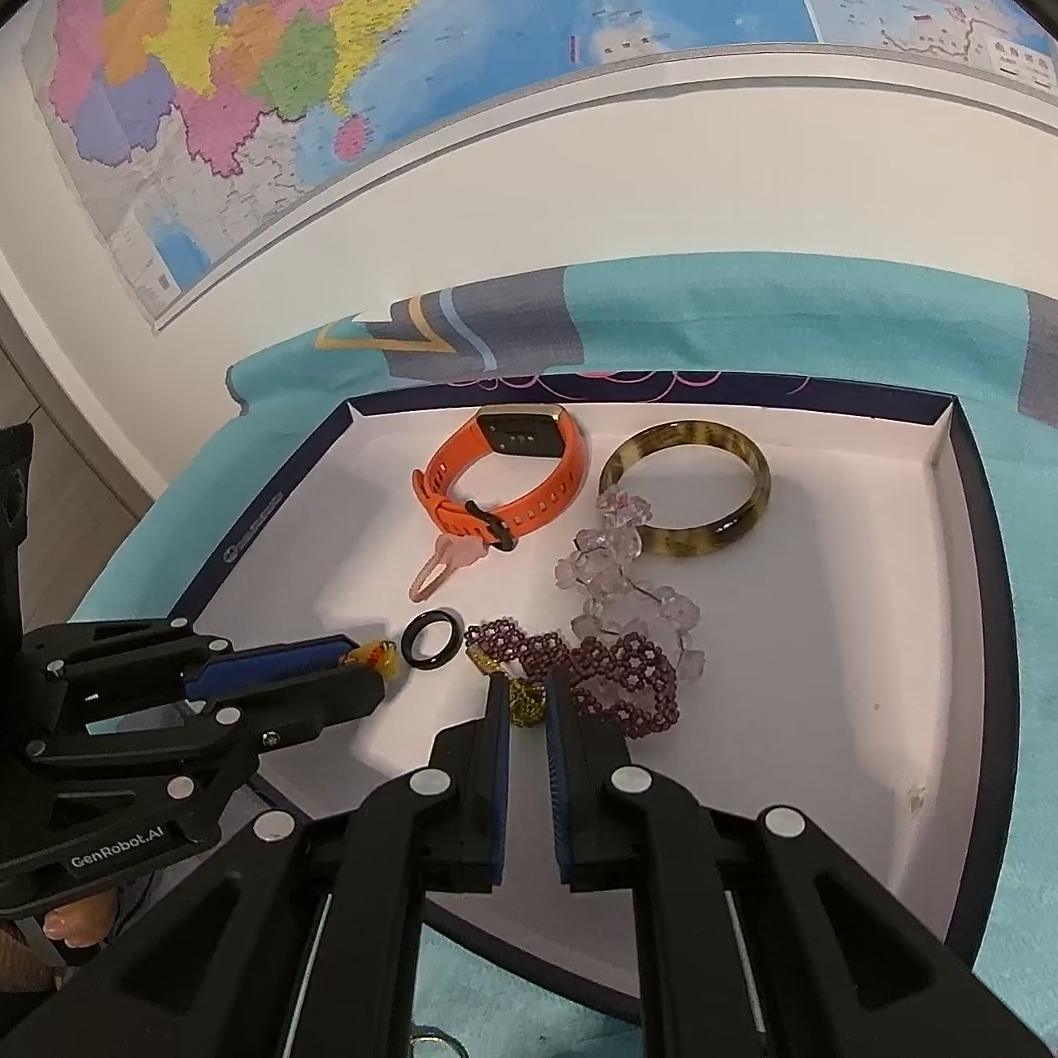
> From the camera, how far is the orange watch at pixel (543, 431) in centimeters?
19.8 centimeters
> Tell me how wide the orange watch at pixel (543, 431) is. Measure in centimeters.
6.7 centimeters
